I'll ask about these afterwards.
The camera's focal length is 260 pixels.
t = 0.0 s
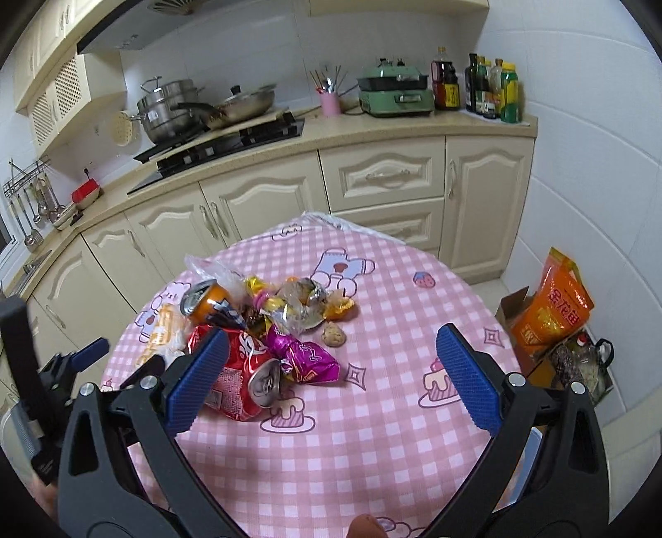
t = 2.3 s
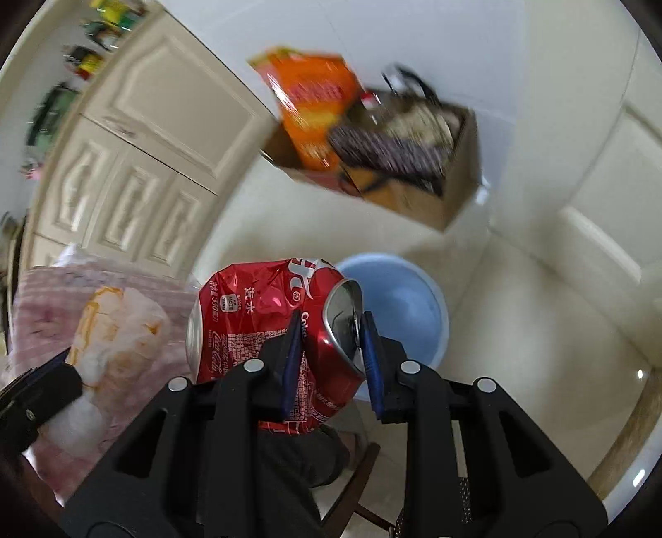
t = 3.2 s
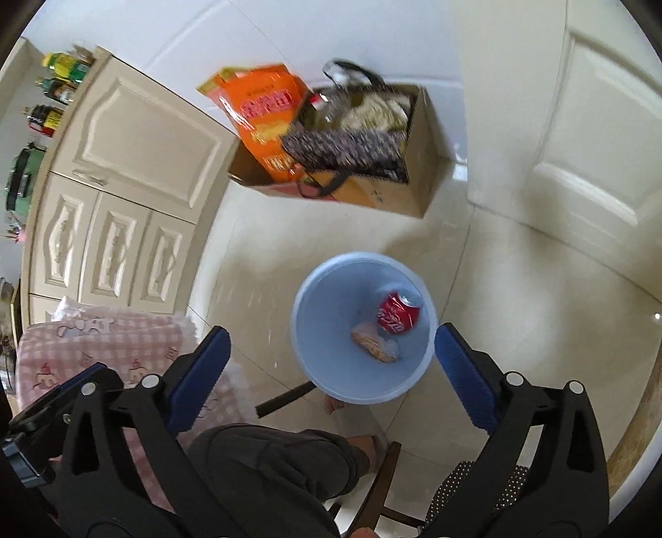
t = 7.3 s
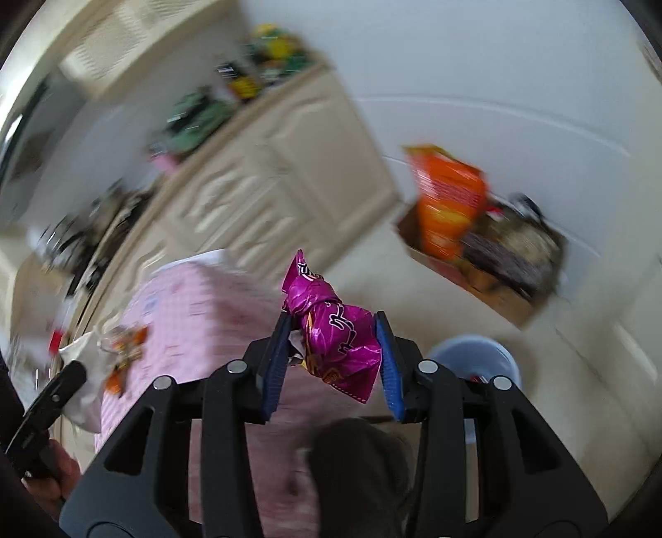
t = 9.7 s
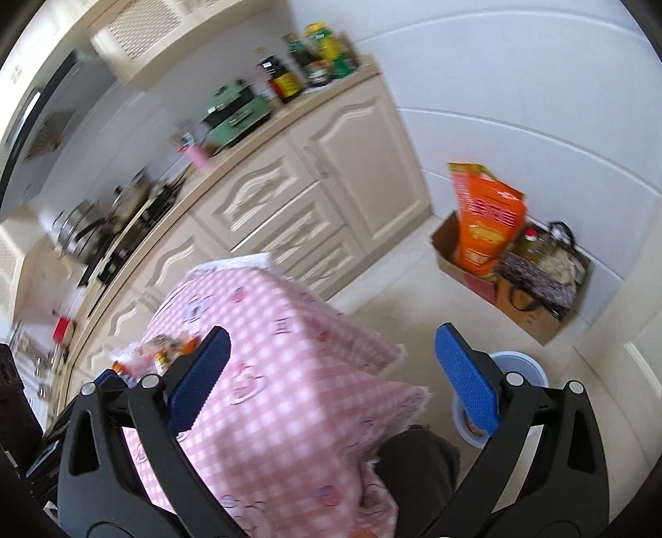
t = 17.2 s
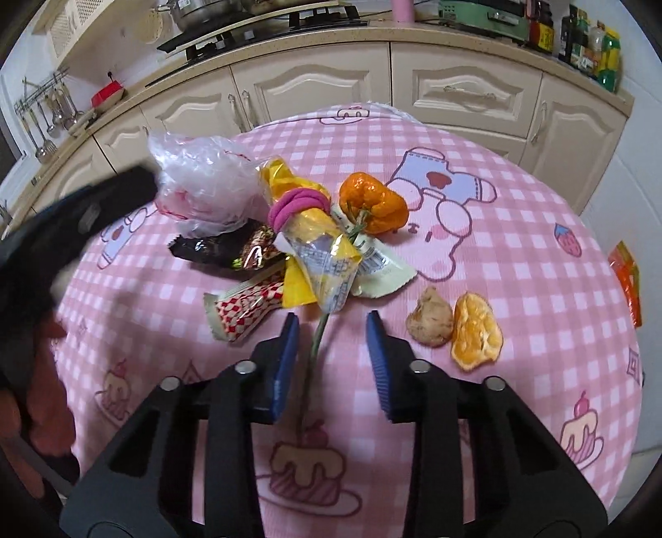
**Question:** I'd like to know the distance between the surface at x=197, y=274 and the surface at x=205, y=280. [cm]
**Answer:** 1 cm.

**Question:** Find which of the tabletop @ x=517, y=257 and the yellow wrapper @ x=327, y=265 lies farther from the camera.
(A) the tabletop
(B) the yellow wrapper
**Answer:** (A)

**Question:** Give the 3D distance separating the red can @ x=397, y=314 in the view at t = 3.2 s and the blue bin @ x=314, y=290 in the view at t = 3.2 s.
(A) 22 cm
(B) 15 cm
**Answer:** (A)

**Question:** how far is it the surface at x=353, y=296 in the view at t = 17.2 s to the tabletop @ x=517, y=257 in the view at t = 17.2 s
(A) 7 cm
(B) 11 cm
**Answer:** (B)

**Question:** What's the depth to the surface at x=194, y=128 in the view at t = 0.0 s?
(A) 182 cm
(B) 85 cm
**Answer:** (B)

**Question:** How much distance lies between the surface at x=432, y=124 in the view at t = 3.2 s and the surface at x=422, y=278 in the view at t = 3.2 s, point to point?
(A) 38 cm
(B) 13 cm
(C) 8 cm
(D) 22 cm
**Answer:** (A)

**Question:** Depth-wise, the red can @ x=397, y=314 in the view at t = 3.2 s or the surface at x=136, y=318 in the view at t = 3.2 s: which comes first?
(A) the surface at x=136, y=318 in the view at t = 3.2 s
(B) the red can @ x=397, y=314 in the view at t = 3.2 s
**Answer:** (A)

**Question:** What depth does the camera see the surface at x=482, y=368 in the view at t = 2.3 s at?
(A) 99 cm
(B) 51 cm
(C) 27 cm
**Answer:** (B)

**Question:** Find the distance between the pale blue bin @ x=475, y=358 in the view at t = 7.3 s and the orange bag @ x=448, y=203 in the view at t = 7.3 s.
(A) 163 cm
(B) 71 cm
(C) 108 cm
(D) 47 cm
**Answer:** (D)

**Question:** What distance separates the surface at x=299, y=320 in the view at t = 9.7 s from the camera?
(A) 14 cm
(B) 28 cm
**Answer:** (B)

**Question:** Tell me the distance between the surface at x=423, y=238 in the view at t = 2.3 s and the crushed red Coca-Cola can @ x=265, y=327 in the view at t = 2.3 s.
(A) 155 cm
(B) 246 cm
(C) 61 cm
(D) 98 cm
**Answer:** (C)

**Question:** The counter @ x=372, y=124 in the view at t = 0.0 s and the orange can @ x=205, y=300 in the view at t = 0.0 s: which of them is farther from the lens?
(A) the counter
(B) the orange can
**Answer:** (A)

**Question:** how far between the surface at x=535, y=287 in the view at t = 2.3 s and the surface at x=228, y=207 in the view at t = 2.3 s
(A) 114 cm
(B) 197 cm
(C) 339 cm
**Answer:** (A)

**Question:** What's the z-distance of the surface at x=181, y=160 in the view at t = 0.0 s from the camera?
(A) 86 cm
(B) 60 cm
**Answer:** (A)

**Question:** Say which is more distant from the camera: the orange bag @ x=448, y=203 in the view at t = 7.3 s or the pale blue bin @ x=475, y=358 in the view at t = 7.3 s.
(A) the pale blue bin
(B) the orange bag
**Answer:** (B)

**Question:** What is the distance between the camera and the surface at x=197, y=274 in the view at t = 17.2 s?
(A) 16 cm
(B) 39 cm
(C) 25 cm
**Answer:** (A)

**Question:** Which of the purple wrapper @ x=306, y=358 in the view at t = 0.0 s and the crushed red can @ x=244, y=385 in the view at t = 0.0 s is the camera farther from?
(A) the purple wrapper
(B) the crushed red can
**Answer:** (A)

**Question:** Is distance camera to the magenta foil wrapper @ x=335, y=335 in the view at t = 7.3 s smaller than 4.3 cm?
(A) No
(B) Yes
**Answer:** (A)

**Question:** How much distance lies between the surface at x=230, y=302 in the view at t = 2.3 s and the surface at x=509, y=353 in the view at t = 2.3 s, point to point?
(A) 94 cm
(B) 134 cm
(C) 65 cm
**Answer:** (C)

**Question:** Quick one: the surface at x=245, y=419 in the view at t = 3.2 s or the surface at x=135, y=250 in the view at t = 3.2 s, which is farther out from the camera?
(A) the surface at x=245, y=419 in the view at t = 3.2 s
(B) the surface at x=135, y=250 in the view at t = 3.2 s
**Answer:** (B)

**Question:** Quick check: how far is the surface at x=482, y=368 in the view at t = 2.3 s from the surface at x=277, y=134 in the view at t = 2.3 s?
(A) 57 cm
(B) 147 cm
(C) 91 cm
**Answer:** (C)

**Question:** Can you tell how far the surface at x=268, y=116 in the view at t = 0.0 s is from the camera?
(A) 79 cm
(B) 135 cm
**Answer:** (A)

